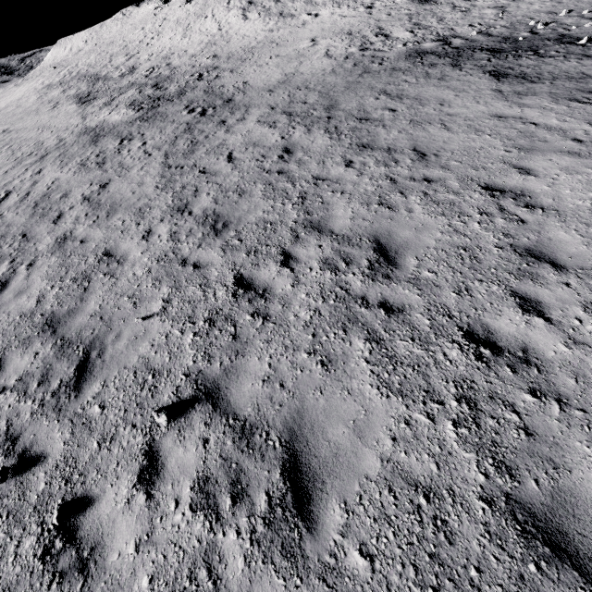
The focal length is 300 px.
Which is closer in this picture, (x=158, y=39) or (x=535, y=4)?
(x=535, y=4)

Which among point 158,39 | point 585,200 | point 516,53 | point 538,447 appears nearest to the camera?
point 538,447

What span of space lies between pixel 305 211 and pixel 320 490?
5714 mm

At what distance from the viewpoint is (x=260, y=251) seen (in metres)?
6.44

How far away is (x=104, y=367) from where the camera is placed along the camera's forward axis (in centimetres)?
506

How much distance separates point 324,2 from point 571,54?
25.0 m

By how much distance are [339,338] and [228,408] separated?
1.95 metres

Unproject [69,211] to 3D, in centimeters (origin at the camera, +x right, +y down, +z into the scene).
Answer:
(-733, -274, 959)

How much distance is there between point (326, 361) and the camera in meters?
4.41

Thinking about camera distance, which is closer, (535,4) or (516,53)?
(516,53)

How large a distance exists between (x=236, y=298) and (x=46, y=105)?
1238 inches

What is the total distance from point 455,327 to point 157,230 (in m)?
7.23

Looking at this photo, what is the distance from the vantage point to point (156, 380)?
4699 millimetres

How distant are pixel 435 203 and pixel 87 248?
872 cm

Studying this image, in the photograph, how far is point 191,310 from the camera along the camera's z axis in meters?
5.61

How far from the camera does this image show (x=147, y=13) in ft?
138

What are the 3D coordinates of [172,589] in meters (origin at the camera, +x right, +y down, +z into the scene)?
(-1.25, 2.98, 3.00)

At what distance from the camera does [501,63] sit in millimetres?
11906

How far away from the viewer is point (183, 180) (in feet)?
31.3

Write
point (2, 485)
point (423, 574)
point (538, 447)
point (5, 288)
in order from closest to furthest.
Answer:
point (423, 574) < point (538, 447) < point (2, 485) < point (5, 288)

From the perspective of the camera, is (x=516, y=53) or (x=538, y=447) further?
(x=516, y=53)

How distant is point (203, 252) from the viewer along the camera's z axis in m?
6.76

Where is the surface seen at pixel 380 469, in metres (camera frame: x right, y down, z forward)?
(0.97, 1.98, 3.38)
